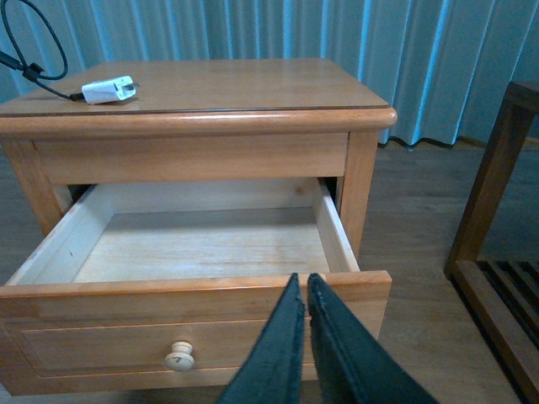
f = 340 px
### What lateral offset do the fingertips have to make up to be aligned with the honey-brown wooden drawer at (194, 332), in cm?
Estimate: 7.7 cm left.

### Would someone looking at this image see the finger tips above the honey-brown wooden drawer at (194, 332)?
Yes.

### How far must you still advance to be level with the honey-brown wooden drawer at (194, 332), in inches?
5.0 in in the pointing direction.

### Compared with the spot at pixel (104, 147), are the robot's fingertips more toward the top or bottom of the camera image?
The robot's fingertips are nearer the bottom of the camera image than the spot at pixel (104, 147).

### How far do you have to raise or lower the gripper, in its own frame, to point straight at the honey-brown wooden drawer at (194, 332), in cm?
You'd move 17.9 cm down.

